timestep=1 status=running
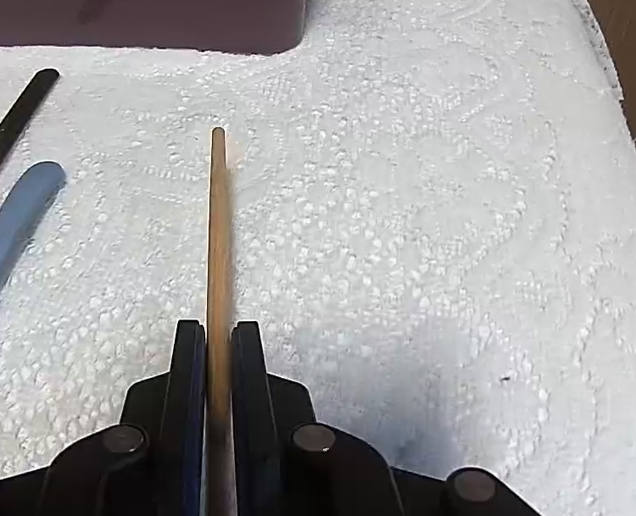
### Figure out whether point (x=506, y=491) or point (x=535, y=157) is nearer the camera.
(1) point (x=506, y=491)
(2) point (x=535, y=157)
1

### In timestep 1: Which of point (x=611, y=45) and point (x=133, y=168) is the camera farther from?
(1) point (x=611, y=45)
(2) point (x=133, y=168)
1

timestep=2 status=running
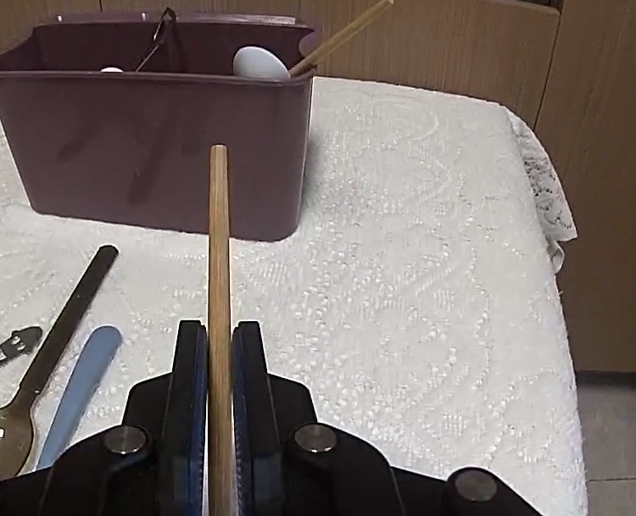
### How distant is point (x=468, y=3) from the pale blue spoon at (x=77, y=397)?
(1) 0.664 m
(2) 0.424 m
2

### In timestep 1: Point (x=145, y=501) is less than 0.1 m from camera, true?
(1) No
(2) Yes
2

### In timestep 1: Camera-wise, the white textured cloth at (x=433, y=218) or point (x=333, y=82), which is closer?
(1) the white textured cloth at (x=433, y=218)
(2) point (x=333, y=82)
1

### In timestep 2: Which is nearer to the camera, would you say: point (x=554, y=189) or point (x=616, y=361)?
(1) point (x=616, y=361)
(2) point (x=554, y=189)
2

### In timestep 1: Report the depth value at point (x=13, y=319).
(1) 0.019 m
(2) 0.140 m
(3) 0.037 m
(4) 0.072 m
2

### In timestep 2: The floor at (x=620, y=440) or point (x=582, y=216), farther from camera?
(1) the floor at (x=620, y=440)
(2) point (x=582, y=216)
1

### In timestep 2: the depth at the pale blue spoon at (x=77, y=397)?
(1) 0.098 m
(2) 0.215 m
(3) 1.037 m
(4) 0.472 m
2

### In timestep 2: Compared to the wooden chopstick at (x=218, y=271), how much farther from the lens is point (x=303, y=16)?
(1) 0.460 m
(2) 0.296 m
2

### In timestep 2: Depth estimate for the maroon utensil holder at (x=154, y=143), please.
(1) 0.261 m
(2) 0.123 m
1

